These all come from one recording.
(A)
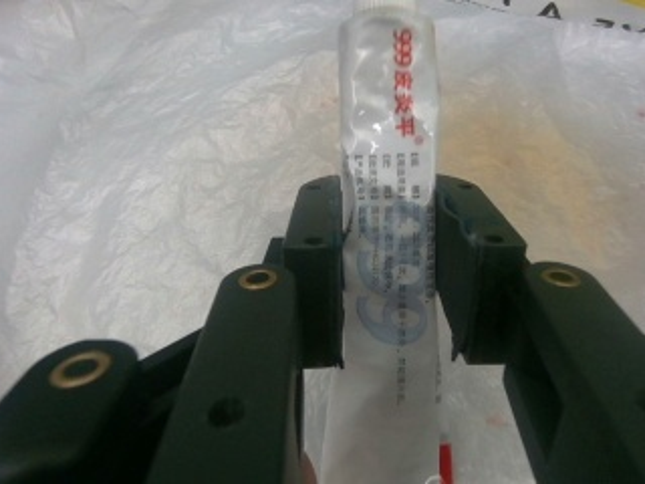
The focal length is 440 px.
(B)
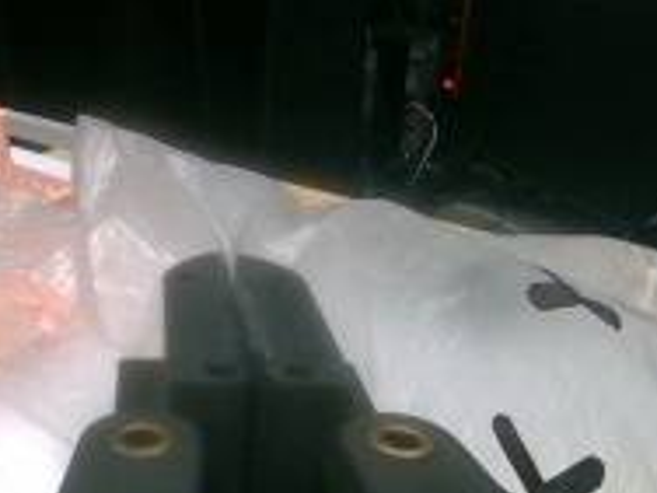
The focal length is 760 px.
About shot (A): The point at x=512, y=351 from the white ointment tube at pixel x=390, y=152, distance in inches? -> 1.7 inches.
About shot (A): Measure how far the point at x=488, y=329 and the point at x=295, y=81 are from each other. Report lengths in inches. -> 5.9 inches.
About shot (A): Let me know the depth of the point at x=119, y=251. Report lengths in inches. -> 5.8 inches.
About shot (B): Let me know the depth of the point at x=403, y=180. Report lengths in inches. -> 78.6 inches.
